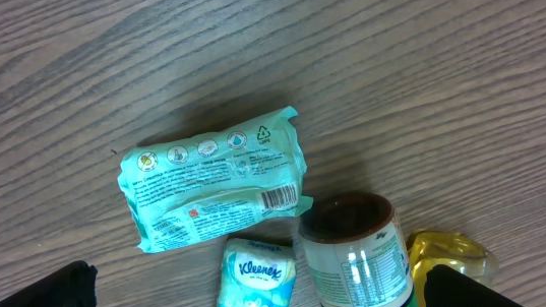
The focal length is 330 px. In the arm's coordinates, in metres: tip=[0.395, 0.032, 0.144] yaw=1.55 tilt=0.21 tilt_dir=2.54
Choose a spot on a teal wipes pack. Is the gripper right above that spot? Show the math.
Teal wipes pack: at (258, 268)
Going straight down, the gripper lands at: (247, 164)
Error right in the image ≈ 0.007 m
Error up in the image ≈ -0.075 m
Image right, in the arm's axes = (cos(yaw), sin(yaw)) = (cos(1.55), sin(1.55)) = (0.021, 1.000)
Image up, in the arm's axes = (-sin(yaw), cos(yaw)) = (-1.000, 0.021)
Move = error right × image right + error up × image up = 0.007 × (0.021, 1.000) + (-0.075) × (-1.000, 0.021) = (0.075, 0.005) m
Goal = tip + move = (0.395, 0.032) + (0.075, 0.005) = (0.470, 0.037) m
Length of the move = √(0.075² + 0.005²) = 0.075 m
Lined up (within 0.02 m)? 0.075 ≥ 0.02, so no
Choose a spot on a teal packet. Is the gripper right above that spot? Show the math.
Teal packet: at (211, 182)
Going straight down, the gripper lands at: (247, 164)
Error right in the image ≈ -0.024 m
Error up in the image ≈ -0.011 m
Image right, in the arm's axes = (cos(yaw), sin(yaw)) = (cos(1.55), sin(1.55)) = (0.021, 1.000)
Image up, in the arm's axes = (-sin(yaw), cos(yaw)) = (-1.000, 0.021)
Move = error right × image right + error up × image up = -0.024 × (0.021, 1.000) + (-0.011) × (-1.000, 0.021) = (0.010, -0.024) m
Goal = tip + move = (0.395, 0.032) + (0.010, -0.024) = (0.405, 0.008) m
Length of the move = √(0.010² + (-0.024)²) = 0.026 m
Lined up (within 0.02 m)? 0.026 ≥ 0.02, so no
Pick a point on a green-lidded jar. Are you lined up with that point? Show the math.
Green-lidded jar: at (349, 231)
Going straight down, the gripper lands at: (247, 164)
Error right in the image ≈ 0.060 m
Error up in the image ≈ -0.035 m
Image right, in the arm's axes = (cos(yaw), sin(yaw)) = (cos(1.55), sin(1.55)) = (0.021, 1.000)
Image up, in the arm's axes = (-sin(yaw), cos(yaw)) = (-1.000, 0.021)
Move = error right × image right + error up × image up = 0.060 × (0.021, 1.000) + (-0.035) × (-1.000, 0.021) = (0.036, 0.059) m
Goal = tip + move = (0.395, 0.032) + (0.036, 0.059) = (0.431, 0.091) m
Length of the move = √(0.036² + 0.059²) = 0.069 m
Lined up (within 0.02 m)? 0.069 ≥ 0.02, so no
